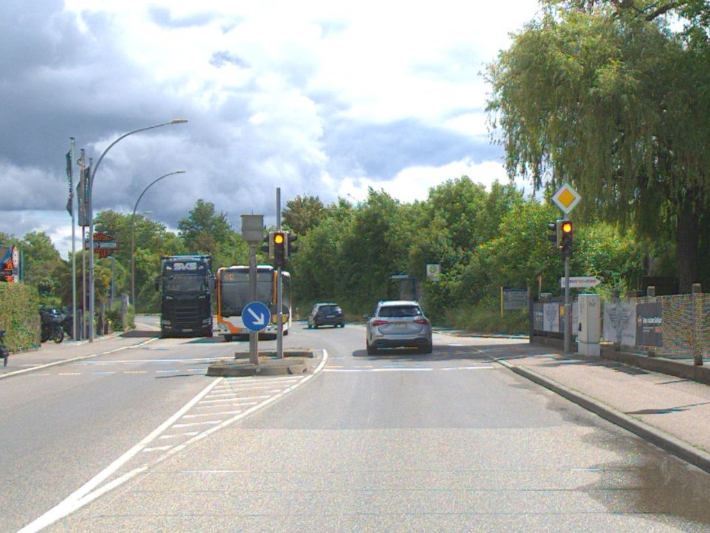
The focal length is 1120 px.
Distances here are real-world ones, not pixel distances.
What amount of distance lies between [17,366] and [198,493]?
21.4 meters

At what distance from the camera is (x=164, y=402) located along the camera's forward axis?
17.6m

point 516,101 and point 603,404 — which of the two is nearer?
point 603,404

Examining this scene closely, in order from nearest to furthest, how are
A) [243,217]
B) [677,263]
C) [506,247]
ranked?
[243,217], [677,263], [506,247]

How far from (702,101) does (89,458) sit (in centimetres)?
2444

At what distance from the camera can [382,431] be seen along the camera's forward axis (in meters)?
13.1

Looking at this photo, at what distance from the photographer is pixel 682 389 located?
16.0 meters

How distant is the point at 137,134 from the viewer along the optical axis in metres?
47.2

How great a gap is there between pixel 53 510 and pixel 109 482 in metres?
1.29

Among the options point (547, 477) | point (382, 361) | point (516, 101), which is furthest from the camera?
point (516, 101)

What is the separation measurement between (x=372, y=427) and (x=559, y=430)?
2259 millimetres

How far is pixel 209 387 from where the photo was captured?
2059 centimetres

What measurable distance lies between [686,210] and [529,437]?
26.9 meters

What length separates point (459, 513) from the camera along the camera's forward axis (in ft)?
26.2

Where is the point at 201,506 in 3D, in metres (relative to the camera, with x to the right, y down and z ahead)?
(-1.11, 1.67, 8.27)

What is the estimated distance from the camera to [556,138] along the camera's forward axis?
34587mm

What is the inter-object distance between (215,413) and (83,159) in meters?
38.3

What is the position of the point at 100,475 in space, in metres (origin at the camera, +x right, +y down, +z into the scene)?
(-2.20, 1.73, 9.93)

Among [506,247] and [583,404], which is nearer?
[583,404]

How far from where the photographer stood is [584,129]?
32.5 metres

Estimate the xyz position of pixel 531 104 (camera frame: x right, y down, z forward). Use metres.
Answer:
(5.10, -4.46, 32.15)

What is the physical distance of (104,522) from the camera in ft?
25.9

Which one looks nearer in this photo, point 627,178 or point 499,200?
point 627,178
